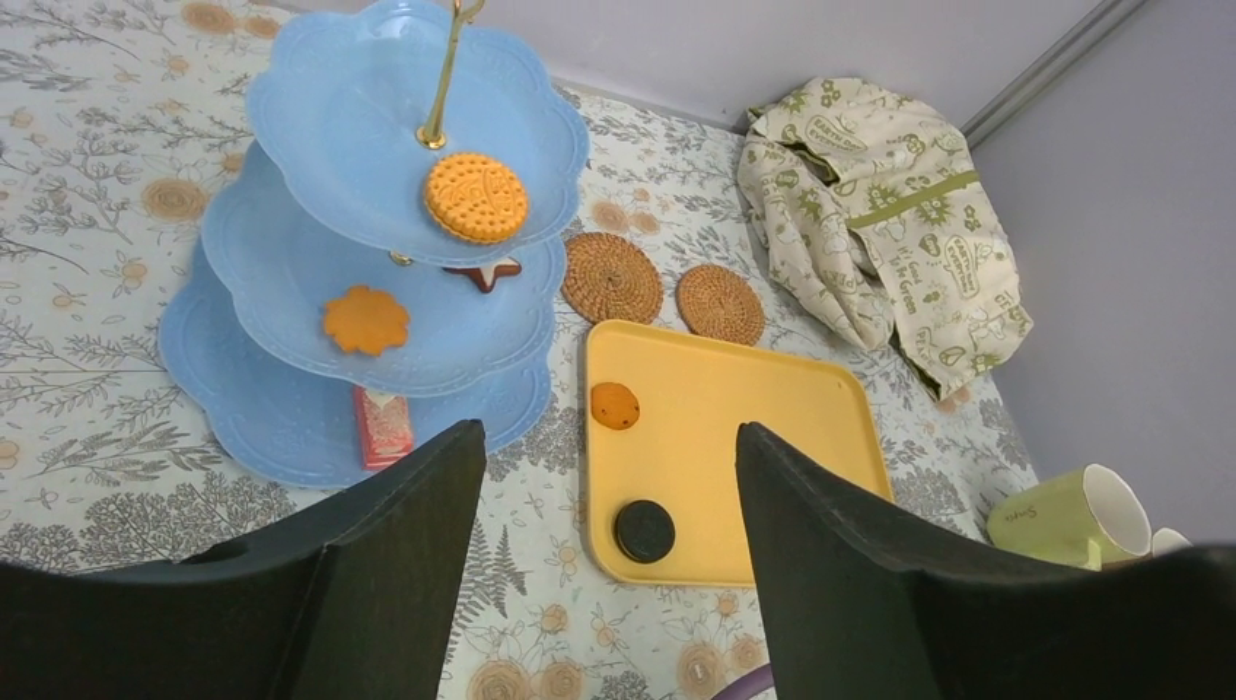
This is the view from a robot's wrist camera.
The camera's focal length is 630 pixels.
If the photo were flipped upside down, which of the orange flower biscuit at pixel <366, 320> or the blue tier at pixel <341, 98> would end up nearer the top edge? The orange flower biscuit
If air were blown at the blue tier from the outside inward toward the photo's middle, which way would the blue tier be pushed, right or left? Right
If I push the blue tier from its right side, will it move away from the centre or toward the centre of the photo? Away from the centre
